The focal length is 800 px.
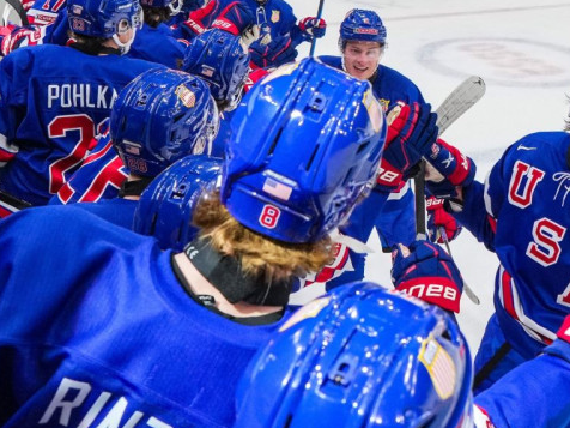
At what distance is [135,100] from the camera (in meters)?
2.14

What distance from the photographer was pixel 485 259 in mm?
4069

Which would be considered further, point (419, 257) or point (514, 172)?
point (514, 172)

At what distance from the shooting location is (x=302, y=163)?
3.44 ft

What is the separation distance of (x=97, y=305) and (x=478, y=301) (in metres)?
2.81

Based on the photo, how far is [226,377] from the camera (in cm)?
93

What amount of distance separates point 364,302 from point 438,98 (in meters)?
5.52

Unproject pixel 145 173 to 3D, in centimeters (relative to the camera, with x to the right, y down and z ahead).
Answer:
(-37, -11, 214)

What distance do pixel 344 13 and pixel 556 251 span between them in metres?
7.01

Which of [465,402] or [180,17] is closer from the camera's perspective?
[465,402]

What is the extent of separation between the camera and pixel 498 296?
2470 mm

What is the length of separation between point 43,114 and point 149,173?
0.92 meters

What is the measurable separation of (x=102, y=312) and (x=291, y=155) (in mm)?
309

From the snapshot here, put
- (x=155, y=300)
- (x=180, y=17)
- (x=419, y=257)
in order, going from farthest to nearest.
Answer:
(x=180, y=17) > (x=419, y=257) > (x=155, y=300)

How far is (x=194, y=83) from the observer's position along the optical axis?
2255 mm

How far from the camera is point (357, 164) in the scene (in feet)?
3.55

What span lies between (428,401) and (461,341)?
116 millimetres

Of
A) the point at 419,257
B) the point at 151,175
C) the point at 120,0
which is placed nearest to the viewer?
the point at 419,257

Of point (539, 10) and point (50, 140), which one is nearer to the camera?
point (50, 140)

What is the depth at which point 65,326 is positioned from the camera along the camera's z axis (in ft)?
3.26

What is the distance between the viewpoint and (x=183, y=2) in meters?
6.27

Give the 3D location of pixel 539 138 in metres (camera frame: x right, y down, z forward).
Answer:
(0.78, -0.23, 2.39)

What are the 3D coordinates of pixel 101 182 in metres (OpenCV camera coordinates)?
(-0.54, -0.09, 2.43)
